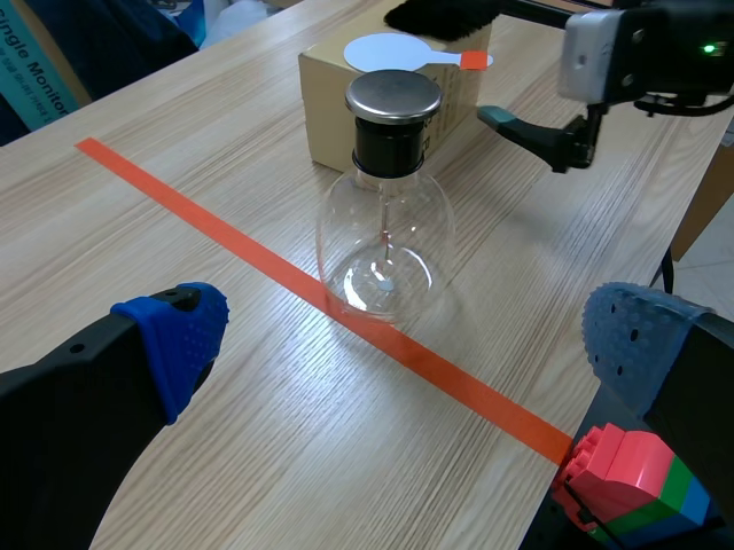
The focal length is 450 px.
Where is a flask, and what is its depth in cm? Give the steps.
Pixel: (385, 217)
Opposite edges: (379, 319), (397, 70)
Span in the image = sqrt((397 - 379)^2 + (319 - 70)^2) = 250 px
Physical span: about 15.7 cm
Depth = focal length * physical span / span in the image = 450 * 15.7 / 250 = 28.3 cm
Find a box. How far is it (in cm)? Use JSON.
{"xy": [327, 75], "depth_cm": 35.2}
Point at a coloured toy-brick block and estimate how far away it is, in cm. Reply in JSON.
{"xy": [615, 470], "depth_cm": 22.7}
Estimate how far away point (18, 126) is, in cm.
51.5
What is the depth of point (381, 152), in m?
0.235
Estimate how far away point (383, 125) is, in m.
0.221
